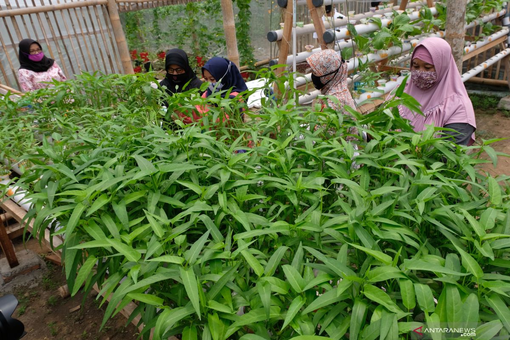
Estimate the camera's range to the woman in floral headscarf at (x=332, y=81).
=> 2.42 meters
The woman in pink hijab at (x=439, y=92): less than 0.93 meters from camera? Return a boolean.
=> false
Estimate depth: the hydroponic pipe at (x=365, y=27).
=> 3.04 meters
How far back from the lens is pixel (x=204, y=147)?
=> 1.61 meters
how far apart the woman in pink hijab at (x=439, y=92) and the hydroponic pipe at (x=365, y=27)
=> 1.01 meters
